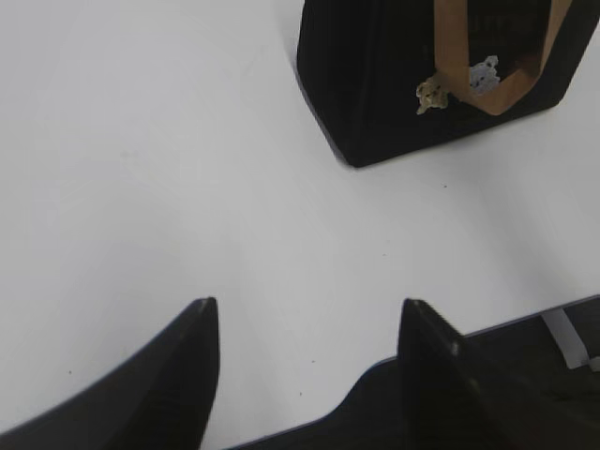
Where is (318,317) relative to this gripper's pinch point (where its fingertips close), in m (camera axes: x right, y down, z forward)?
(0.009, 0.042, 0.202)

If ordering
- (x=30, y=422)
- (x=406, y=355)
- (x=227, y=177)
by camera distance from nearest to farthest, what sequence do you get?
(x=406, y=355) < (x=30, y=422) < (x=227, y=177)

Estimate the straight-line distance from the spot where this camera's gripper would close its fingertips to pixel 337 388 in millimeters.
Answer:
198

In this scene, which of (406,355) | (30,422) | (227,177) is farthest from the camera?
(227,177)

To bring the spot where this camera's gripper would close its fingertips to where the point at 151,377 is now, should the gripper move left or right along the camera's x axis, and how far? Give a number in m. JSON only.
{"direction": "left", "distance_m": 0.029}

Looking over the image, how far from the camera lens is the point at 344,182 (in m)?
0.39

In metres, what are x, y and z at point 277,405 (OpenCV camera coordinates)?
(-0.016, 0.122, 0.290)

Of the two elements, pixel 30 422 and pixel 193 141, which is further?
pixel 193 141

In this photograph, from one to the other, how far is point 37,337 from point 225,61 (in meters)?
0.29

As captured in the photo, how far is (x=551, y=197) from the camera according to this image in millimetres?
393

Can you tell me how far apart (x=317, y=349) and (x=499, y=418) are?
0.25 metres

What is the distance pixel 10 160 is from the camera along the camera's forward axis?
37.3cm

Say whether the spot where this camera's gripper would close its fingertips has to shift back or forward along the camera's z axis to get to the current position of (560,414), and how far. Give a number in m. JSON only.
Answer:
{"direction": "back", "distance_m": 0.050}

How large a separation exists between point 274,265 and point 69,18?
343mm

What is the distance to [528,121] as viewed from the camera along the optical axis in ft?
1.43

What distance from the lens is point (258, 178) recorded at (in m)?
0.38

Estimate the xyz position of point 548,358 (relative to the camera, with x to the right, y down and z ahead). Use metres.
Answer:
(0.176, 0.105, 0.332)

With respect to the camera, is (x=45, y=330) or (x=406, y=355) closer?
(x=406, y=355)

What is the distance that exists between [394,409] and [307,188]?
176 millimetres

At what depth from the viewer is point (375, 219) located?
14.47 inches

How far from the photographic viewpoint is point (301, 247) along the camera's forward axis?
1.146 feet

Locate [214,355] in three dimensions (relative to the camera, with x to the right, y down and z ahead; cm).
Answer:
(-2.2, 3.5, 11.3)

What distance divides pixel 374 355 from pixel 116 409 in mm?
261

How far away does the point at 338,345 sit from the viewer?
1.028 ft

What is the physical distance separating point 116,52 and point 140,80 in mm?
46

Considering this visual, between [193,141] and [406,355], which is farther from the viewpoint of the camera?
[193,141]

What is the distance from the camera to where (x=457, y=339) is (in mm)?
95
